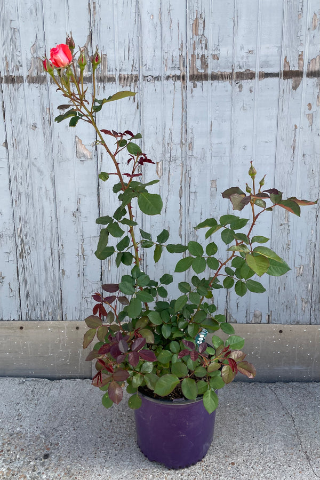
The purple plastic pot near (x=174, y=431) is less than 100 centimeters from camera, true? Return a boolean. false
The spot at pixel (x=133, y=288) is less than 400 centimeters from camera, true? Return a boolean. true
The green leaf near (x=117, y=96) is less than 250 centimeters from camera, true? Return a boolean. true
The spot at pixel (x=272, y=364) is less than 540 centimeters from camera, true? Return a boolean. true
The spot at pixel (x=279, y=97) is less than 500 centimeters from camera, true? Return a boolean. true
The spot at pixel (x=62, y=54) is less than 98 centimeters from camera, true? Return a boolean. false
